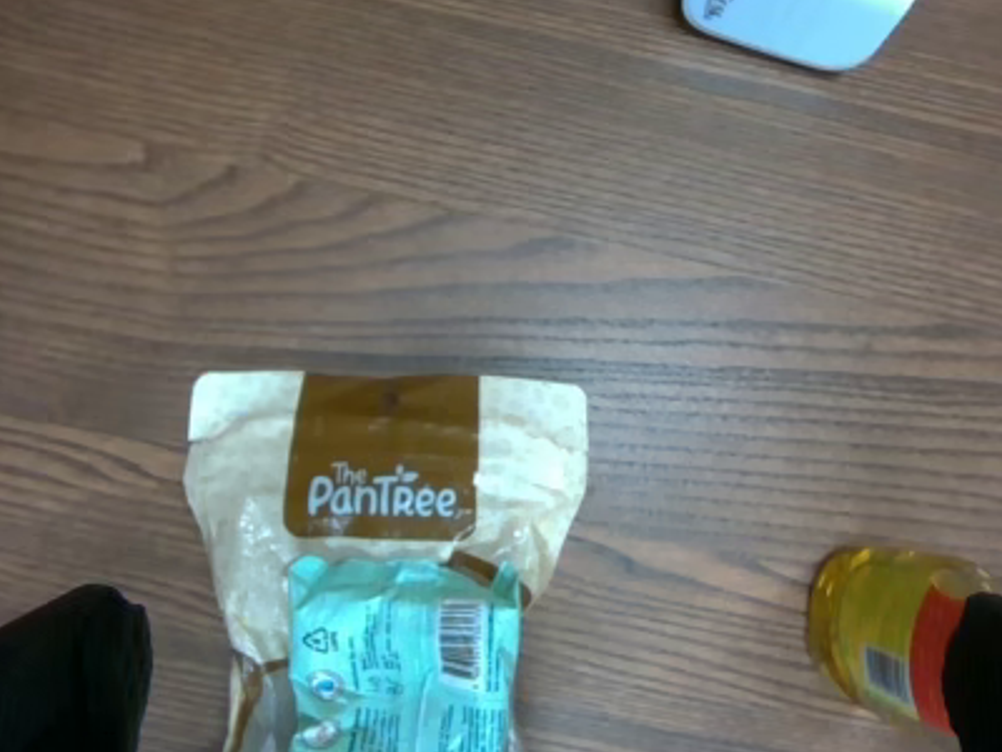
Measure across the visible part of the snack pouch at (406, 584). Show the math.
Actual size ≈ 12.0 cm
Opposite edges: (216, 584), (547, 584)
Size in the image = 547 − 216 = 331 px
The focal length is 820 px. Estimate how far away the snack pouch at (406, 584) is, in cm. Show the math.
Distance = focal length × actual size ÷ size in the image = 820 × 12.0 ÷ 331 = 29.7 cm
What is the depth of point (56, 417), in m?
0.326
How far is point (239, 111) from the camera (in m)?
0.352
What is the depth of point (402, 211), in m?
0.351
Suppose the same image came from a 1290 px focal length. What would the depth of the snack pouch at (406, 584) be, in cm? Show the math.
Distance = focal length × actual size ÷ size in the image = 1290 × 12.0 ÷ 331 = 46.8 cm
